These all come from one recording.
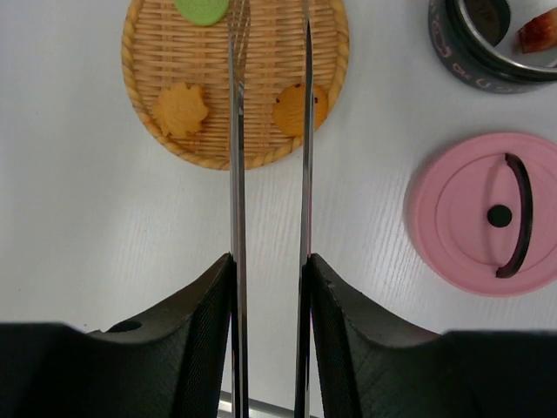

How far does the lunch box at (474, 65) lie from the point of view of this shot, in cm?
About 21.5 centimeters
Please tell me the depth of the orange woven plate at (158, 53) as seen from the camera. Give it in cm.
About 27.2 centimeters
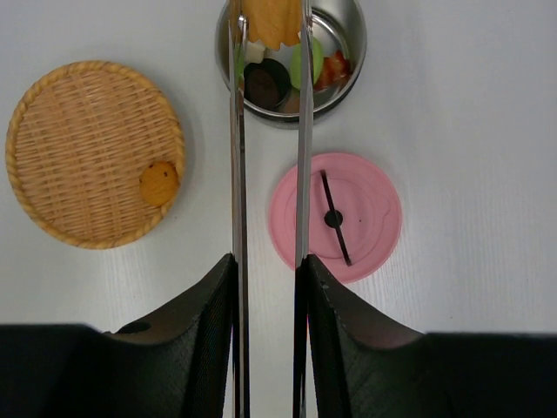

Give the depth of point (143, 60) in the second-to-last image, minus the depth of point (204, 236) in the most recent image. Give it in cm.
-6.9 centimeters
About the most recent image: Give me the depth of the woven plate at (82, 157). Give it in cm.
About 33.5 centimeters
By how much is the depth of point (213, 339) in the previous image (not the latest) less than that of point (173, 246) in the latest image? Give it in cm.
25.3 centimeters
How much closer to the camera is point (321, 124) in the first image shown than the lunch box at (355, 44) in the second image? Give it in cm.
4.2 centimeters
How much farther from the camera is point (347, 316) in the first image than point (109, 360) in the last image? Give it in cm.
4.5 centimeters
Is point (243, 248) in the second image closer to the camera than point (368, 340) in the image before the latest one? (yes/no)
No
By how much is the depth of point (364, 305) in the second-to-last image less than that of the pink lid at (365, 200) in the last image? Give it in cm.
22.3 centimeters
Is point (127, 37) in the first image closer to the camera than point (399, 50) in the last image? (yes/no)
Yes
